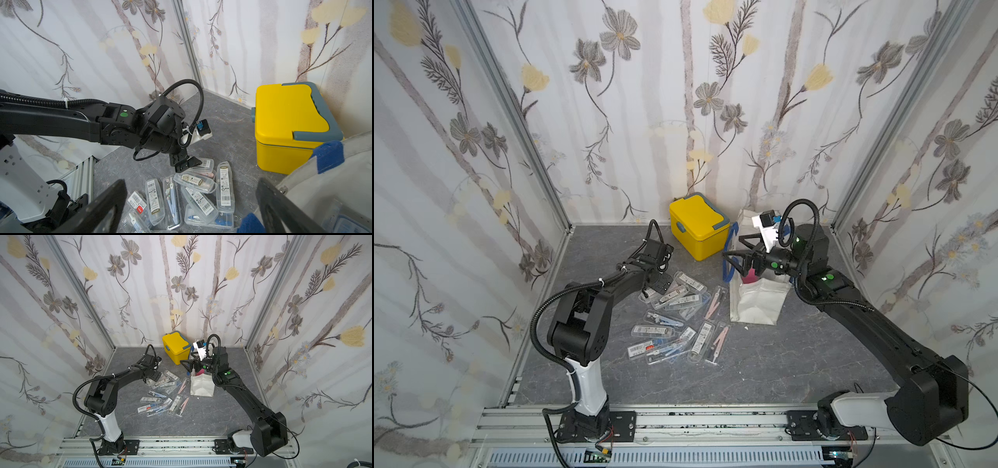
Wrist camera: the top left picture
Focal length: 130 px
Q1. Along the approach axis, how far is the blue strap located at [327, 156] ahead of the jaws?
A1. 0.066 meters

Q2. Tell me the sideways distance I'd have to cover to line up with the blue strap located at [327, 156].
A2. right by 0.178 meters

